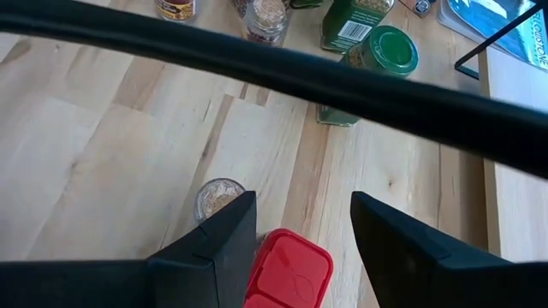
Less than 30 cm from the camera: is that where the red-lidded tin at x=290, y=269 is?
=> yes
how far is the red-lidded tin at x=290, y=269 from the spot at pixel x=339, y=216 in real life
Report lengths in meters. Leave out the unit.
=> 0.122
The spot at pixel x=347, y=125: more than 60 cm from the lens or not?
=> no
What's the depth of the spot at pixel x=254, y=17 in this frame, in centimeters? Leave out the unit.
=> 25.1
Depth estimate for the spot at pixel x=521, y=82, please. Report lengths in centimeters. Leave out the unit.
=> 35.1
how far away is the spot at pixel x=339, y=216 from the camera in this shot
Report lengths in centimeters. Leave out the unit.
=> 27.5
